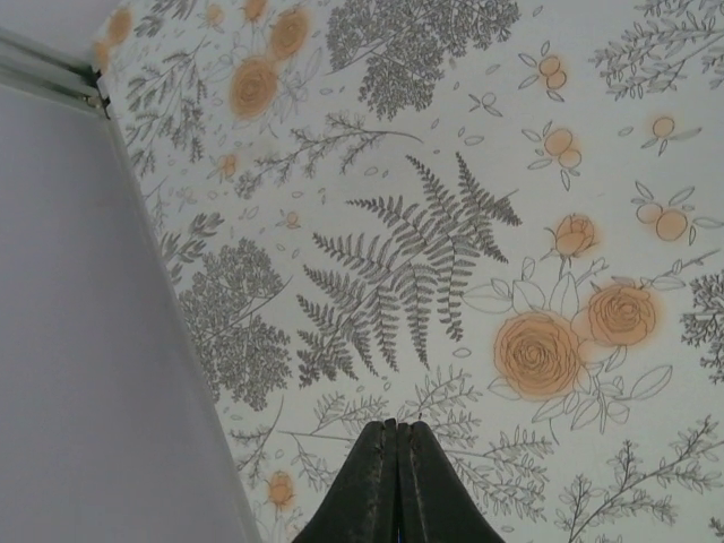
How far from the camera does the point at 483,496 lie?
9.17 inches

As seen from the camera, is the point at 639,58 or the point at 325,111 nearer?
the point at 639,58

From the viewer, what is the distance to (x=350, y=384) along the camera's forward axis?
0.273 meters

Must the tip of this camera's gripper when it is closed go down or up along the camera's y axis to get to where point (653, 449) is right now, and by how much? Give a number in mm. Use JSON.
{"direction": "down", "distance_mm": 40}

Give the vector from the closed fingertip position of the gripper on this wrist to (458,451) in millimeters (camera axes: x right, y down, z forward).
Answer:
(41, 55, 145)

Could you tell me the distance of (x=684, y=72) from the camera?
0.196 m

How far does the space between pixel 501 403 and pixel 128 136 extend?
331 millimetres

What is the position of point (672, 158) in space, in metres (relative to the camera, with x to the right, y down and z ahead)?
(0.131, -0.047, 0.198)

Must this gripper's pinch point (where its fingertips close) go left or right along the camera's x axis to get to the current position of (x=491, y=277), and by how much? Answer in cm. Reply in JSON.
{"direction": "right", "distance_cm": 5.6}

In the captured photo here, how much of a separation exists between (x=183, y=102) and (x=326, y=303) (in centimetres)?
18.7

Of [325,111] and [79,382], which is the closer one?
[325,111]

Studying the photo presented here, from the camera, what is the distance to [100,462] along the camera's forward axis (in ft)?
0.988

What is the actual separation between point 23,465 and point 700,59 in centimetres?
38.3

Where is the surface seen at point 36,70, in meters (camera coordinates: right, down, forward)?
(-0.266, -0.165, 0.411)

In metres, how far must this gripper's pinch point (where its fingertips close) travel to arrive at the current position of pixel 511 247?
0.157

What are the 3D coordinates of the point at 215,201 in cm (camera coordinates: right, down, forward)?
(-9.7, -4.6, 33.1)

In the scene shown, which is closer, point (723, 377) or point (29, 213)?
point (723, 377)

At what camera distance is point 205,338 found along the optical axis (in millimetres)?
331

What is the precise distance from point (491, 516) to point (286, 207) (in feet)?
0.663

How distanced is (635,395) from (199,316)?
262 millimetres

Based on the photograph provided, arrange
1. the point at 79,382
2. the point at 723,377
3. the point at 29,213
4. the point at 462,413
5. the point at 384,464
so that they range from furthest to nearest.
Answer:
1. the point at 29,213
2. the point at 79,382
3. the point at 462,413
4. the point at 723,377
5. the point at 384,464

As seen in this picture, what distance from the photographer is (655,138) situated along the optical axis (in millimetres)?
201

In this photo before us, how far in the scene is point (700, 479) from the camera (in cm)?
18.9

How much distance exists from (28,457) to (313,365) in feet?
0.528

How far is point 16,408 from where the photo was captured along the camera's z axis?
282 millimetres

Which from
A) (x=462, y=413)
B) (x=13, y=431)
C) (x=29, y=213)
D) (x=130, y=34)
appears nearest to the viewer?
(x=462, y=413)

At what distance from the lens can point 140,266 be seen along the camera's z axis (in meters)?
0.400
